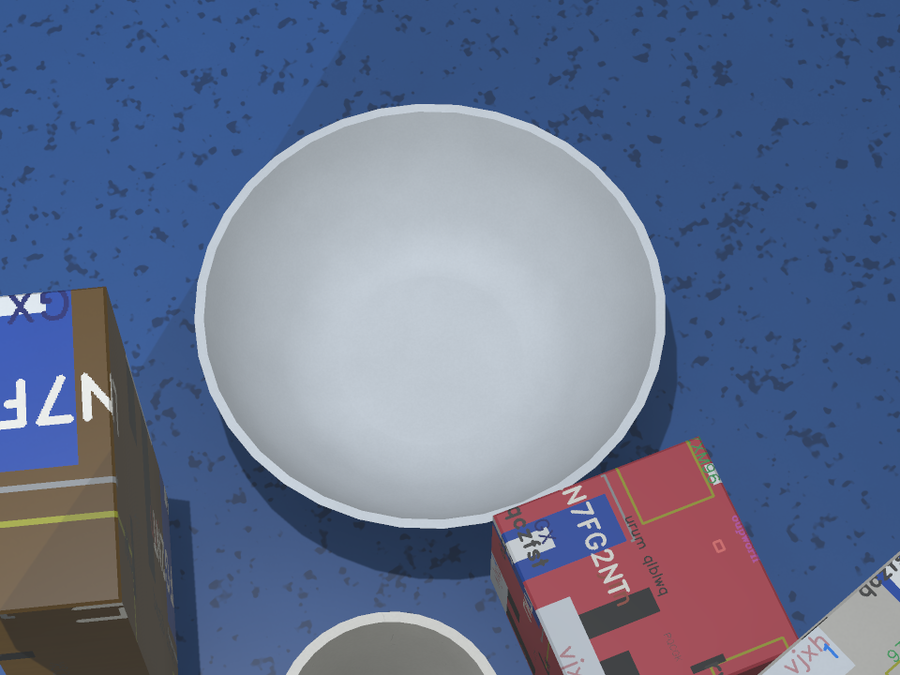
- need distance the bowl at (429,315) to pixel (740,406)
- Somewhere around 108 mm.
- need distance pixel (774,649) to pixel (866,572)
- Somewhere around 83 mm.
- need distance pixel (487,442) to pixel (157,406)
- Somewhere around 111 mm.
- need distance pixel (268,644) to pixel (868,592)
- Somewhere around 256 mm.
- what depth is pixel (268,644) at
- Close to 778 mm.
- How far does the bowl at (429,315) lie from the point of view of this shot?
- Maybe 822 mm.
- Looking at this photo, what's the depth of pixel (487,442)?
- It's roughly 802 mm from the lens.
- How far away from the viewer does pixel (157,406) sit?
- 813 mm from the camera.
